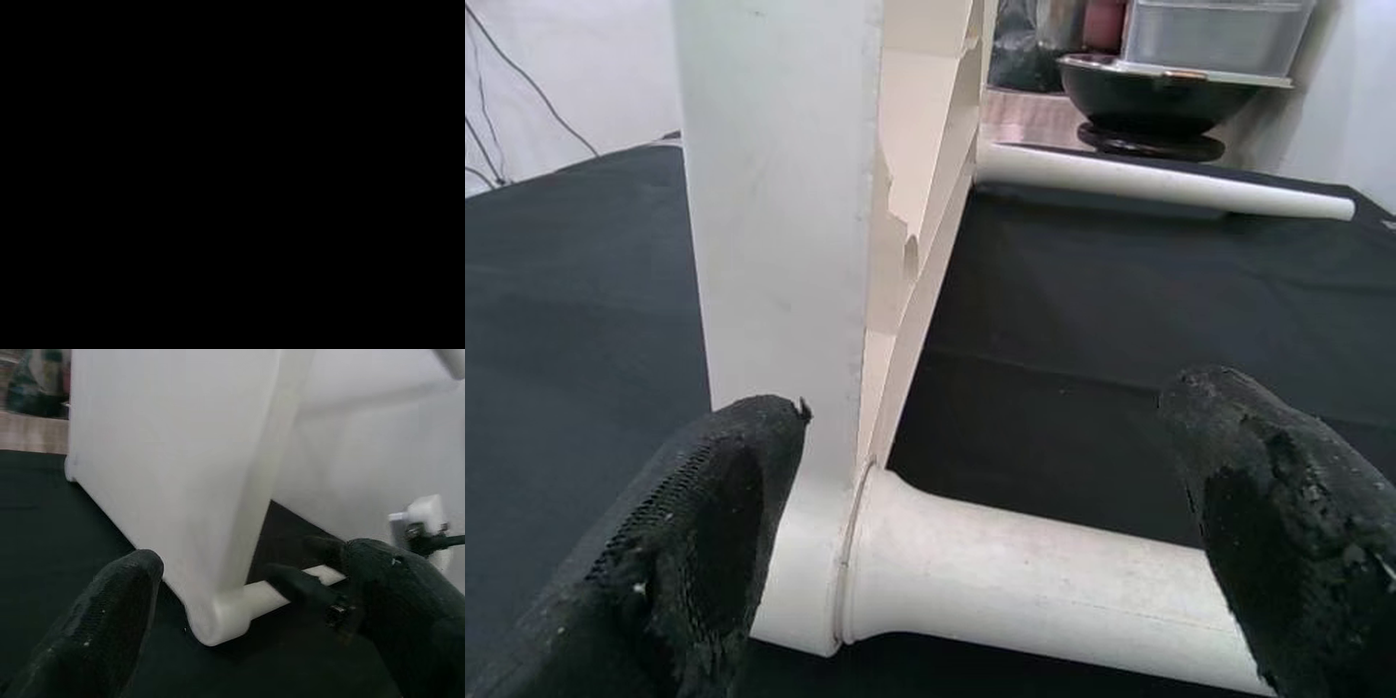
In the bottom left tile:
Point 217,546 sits 9 inches from the camera.
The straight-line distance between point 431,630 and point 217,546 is 7 inches.
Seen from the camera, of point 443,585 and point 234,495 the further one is point 234,495.
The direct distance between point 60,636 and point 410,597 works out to 3 inches.
